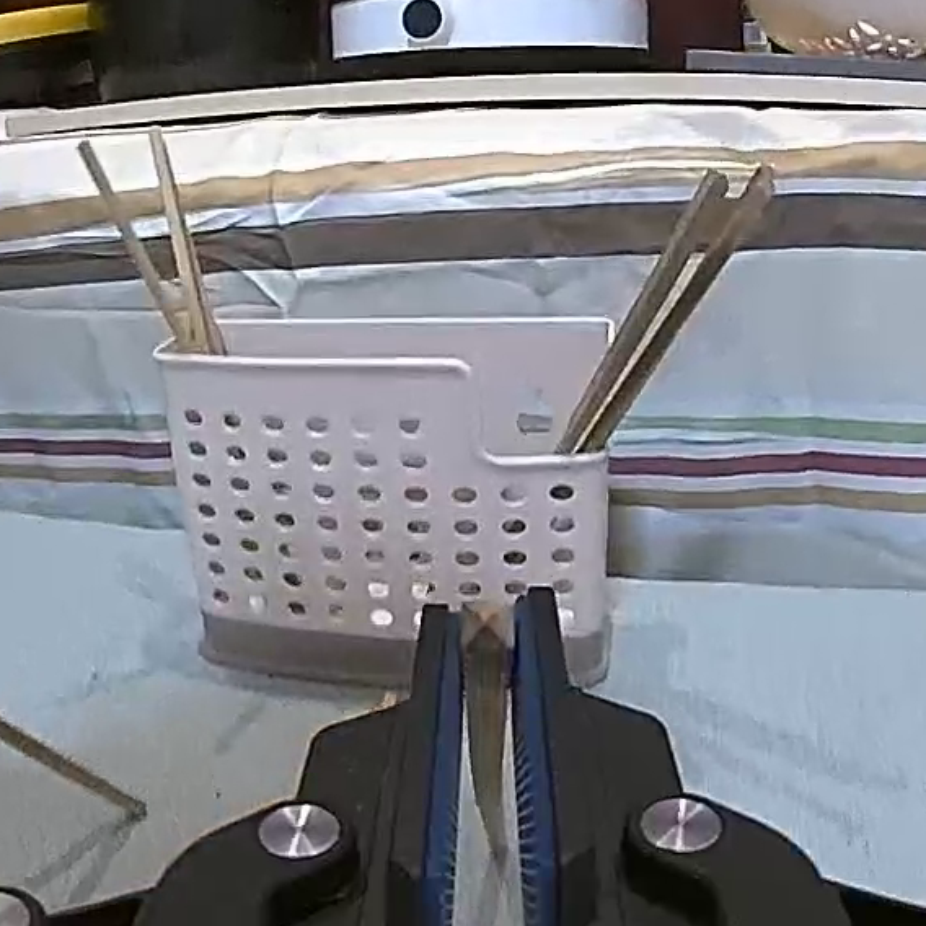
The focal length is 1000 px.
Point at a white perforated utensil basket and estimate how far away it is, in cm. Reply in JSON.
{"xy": [361, 473], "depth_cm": 39.2}
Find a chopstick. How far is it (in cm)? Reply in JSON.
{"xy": [740, 224], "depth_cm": 30.7}
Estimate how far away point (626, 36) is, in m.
0.719
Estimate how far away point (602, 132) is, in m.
0.567
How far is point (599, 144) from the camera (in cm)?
55.8
